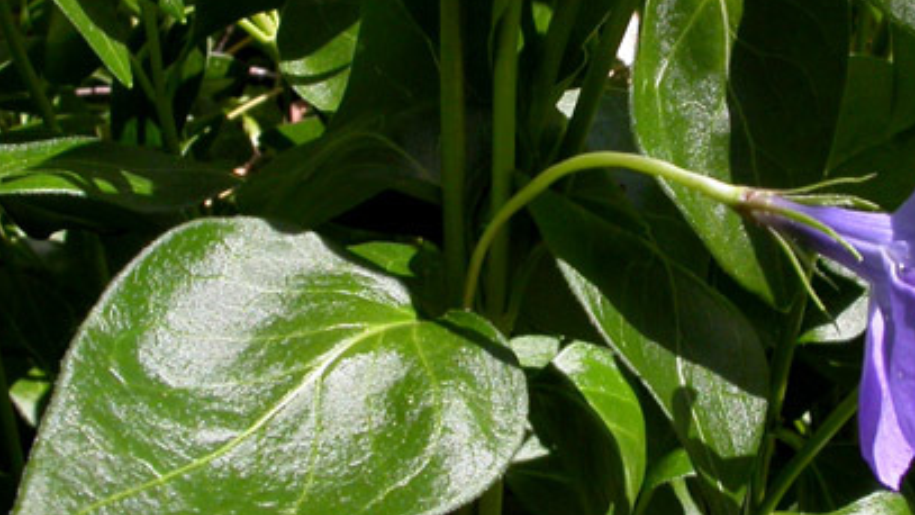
[request] What distance separates the green leaf at (257, 412) from the camera?
a. 33.9 cm b. 9.3 cm c. 17.7 cm d. 64.9 cm
[reply] c
